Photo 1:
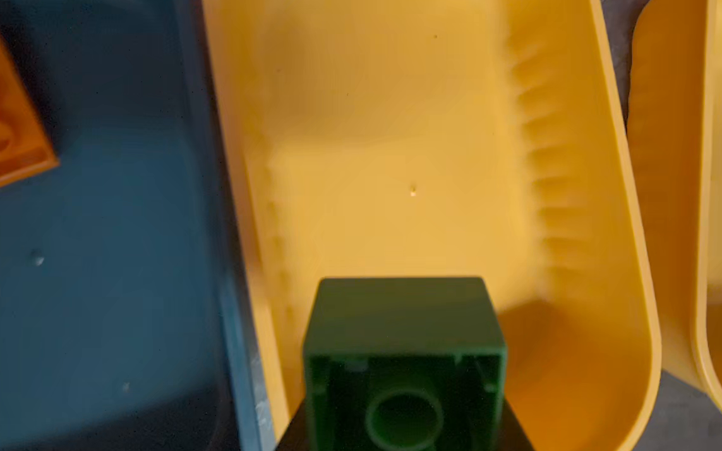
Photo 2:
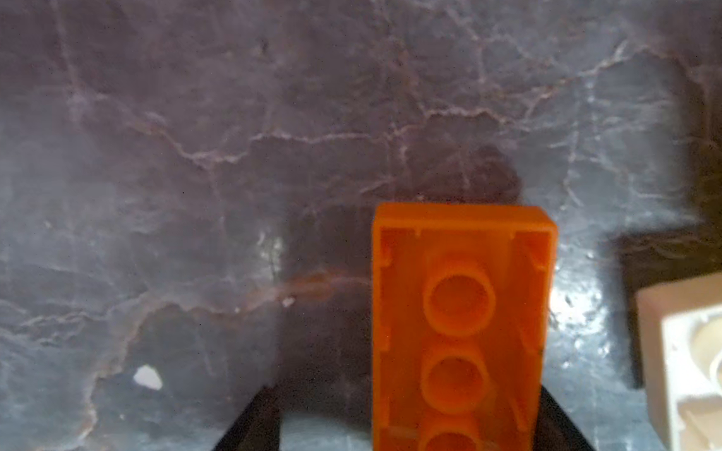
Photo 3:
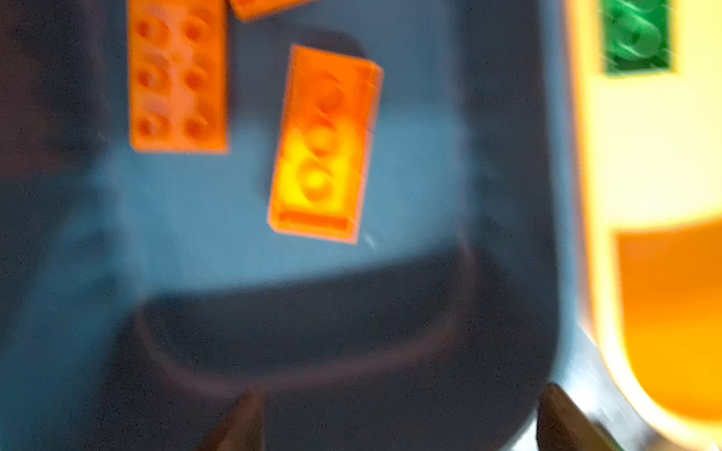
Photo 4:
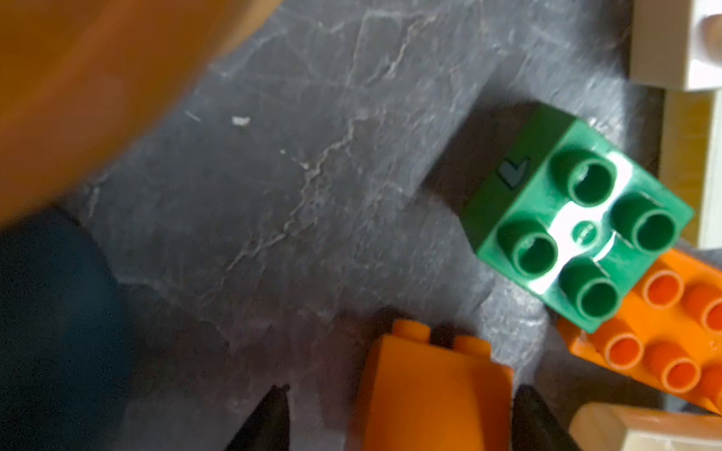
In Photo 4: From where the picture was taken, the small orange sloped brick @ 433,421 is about 3.6 inches away.
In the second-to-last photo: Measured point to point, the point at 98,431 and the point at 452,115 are 6.2 inches apart.
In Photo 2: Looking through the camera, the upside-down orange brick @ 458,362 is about 3.3 inches away.
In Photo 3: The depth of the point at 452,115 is 6.8 inches.
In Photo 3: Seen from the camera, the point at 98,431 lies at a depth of 5.9 inches.
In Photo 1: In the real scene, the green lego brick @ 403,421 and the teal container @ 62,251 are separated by 7.1 inches, point to point.
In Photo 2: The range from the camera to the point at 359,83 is 3.1 inches.
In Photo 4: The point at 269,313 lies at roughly 4.5 inches from the camera.
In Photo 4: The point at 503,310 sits 4.3 inches from the camera.
